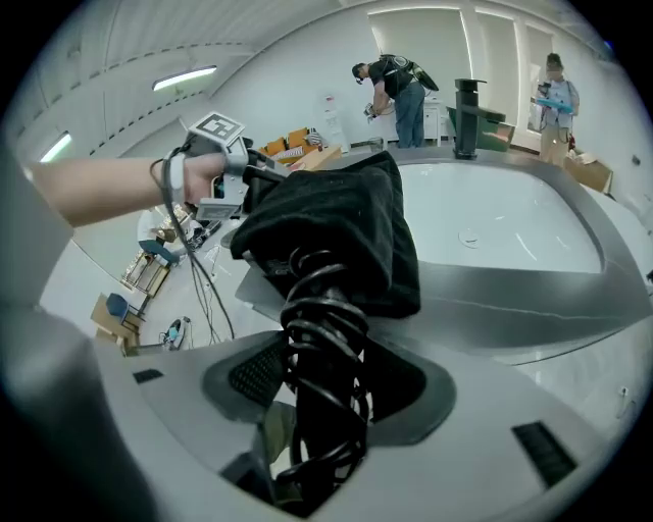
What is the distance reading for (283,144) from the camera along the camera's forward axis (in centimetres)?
305.6

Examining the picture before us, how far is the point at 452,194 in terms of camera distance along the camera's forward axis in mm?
254

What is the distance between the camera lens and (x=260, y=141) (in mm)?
3136

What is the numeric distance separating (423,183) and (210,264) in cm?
245.6

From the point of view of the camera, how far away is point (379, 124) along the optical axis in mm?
2197

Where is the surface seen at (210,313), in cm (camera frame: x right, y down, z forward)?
(-119.3, 58.0, 132.1)

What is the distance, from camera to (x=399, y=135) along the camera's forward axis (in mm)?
1781

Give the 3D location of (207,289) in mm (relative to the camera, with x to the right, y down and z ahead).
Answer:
(-1415, 377, 1554)

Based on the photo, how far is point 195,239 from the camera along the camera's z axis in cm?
244.5

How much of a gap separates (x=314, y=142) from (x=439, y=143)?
235.5 centimetres

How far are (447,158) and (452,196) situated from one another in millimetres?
128

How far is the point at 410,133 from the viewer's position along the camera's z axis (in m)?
1.68

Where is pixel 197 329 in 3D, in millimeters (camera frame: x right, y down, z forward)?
(-1331, 749, 1229)

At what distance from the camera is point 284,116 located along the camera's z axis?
2574mm

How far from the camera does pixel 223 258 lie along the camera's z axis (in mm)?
1857
